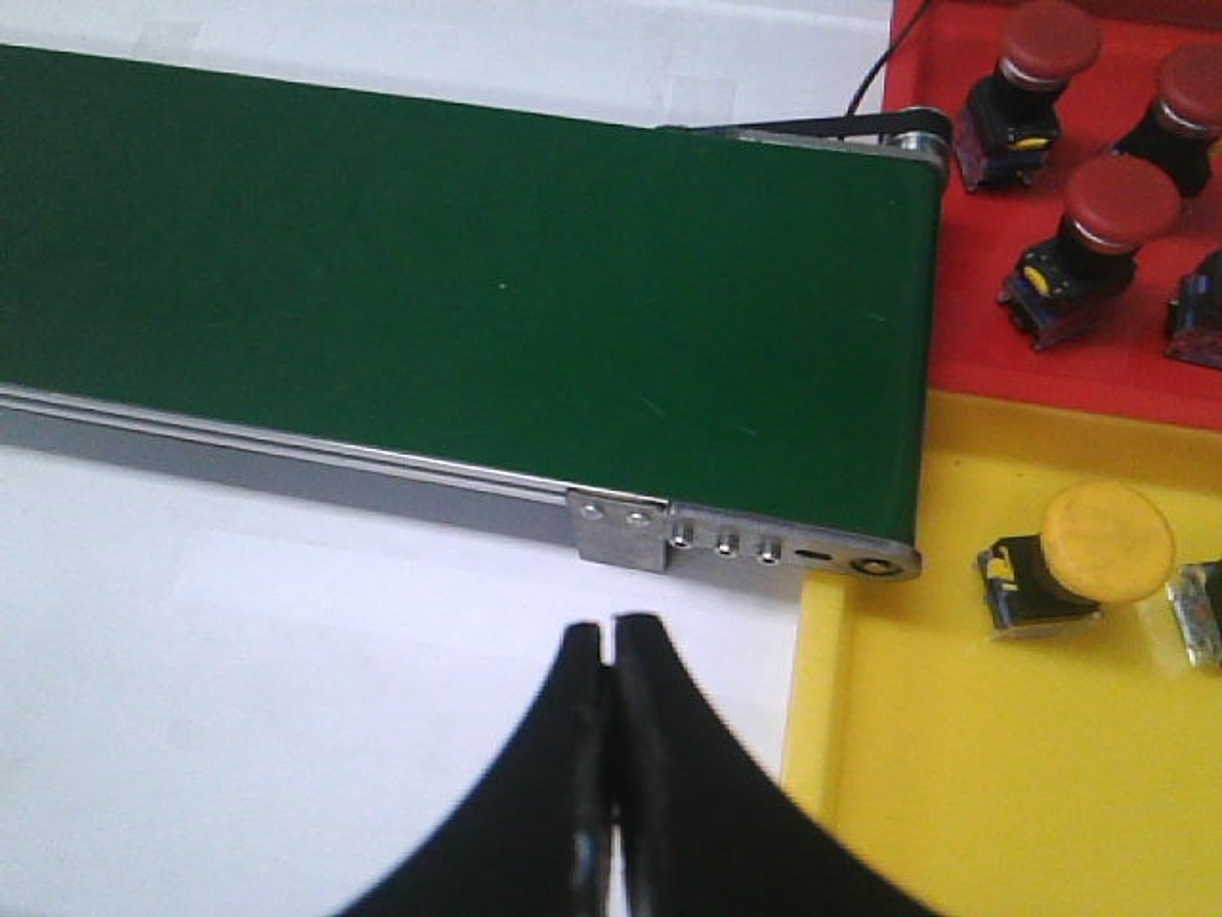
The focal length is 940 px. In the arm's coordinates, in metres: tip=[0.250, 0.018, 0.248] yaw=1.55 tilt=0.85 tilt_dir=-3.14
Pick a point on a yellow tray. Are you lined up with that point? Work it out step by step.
Yellow tray: pixel (1033, 774)
Spot straight below the gripper: (649, 853)
Gap right in the image ≈ 0.134 m
Gap up in the image ≈ 0.023 m
Image right, in the arm's axes = (cos(yaw), sin(yaw)) = (cos(1.55), sin(1.55)) = (0.021, 1.000)
Image up, in the arm's axes = (-sin(yaw), cos(yaw)) = (-1.000, 0.021)
Move = gap right × image right + gap up × image up = 0.134 × (0.021, 1.000) + 0.023 × (-1.000, 0.021) = (-0.020, 0.134) m
New position = tip + move = (0.250, 0.018) + (-0.020, 0.134) = (0.230, 0.152) m
Length of the move = √((-0.020)² + 0.134²) = 0.135 m
Lined up (within 0.02 m)? 0.135 ≥ 0.02, so no
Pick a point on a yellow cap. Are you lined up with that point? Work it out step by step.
Yellow cap: pixel (1104, 539)
Spot straight below the gripper: (649, 853)
Gap right in the image ≈ 0.138 m
Gap up in the image ≈ 0.077 m
Image right, in the arm's axes = (cos(yaw), sin(yaw)) = (cos(1.55), sin(1.55)) = (0.021, 1.000)
Image up, in the arm's axes = (-sin(yaw), cos(yaw)) = (-1.000, 0.021)
Move = gap right × image right + gap up × image up = 0.138 × (0.021, 1.000) + 0.077 × (-1.000, 0.021) = (-0.074, 0.140) m
New position = tip + move = (0.250, 0.018) + (-0.074, 0.140) = (0.176, 0.158) m
Length of the move = √((-0.074)² + 0.140²) = 0.158 m
Lined up (within 0.02 m)? 0.158 ≥ 0.02, so no
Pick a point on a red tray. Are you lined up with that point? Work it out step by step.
Red tray: pixel (1114, 371)
Spot straight below the gripper: (649, 853)
Gap right in the image ≈ 0.195 m
Gap up in the image ≈ 0.176 m
Image right, in the arm's axes = (cos(yaw), sin(yaw)) = (cos(1.55), sin(1.55)) = (0.021, 1.000)
Image up, in the arm's axes = (-sin(yaw), cos(yaw)) = (-1.000, 0.021)
Move = gap right × image right + gap up × image up = 0.195 × (0.021, 1.000) + 0.176 × (-1.000, 0.021) = (-0.172, 0.199) m
New position = tip + move = (0.250, 0.018) + (-0.172, 0.199) = (0.078, 0.217) m
Length of the move = √((-0.172)² + 0.199²) = 0.263 m
Lined up (within 0.02 m)? 0.263 ≥ 0.02, so no
